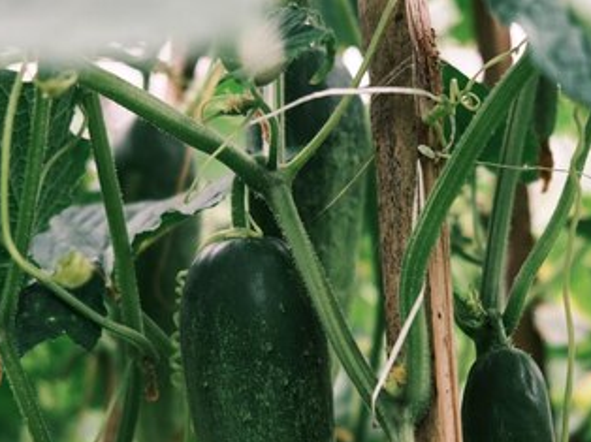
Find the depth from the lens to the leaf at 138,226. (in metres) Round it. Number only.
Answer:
0.71
